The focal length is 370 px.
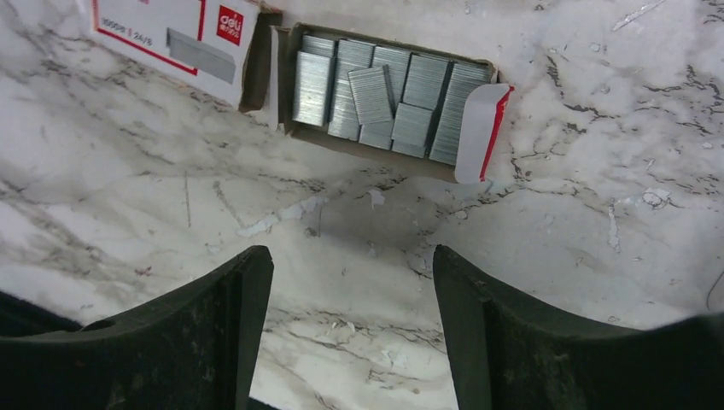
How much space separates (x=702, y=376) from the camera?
3.4 cm

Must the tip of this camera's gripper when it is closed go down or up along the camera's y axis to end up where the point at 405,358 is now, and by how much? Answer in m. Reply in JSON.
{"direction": "down", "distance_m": 0.061}

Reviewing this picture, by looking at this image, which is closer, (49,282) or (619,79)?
(619,79)

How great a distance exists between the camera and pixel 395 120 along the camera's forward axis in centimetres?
13.8

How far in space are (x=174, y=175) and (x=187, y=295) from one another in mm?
104

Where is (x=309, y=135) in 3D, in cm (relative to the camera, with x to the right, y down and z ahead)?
(-2.2, -2.9, 14.8)

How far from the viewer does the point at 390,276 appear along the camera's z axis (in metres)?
0.17

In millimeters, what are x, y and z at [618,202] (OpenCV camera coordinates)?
(92, -2, 133)

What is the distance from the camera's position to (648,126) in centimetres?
12.0

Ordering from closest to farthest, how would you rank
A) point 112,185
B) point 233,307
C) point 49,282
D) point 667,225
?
point 233,307
point 667,225
point 112,185
point 49,282

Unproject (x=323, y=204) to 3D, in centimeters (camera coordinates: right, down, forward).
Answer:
(-1.8, -0.1, 16.5)

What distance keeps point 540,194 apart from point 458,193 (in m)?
0.03

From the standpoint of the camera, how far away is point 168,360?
2.84 inches

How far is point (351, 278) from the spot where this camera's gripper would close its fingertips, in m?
0.03

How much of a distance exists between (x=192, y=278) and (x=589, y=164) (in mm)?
201

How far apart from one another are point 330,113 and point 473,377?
0.333 feet

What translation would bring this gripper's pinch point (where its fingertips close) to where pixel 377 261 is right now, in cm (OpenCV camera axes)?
(1.1, 0.6, 2.2)

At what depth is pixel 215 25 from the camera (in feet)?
0.41

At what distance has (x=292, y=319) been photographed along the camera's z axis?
0.666 ft

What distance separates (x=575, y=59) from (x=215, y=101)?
5.33 inches

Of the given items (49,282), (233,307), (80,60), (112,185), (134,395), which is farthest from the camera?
(49,282)

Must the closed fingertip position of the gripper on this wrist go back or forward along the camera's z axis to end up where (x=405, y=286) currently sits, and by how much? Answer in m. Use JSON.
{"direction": "forward", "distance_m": 0.025}

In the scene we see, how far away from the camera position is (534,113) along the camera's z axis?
127 mm

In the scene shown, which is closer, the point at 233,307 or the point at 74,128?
the point at 233,307

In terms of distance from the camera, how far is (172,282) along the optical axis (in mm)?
214

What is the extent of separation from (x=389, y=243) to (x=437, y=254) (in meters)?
0.03

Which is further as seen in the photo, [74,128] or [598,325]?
[74,128]
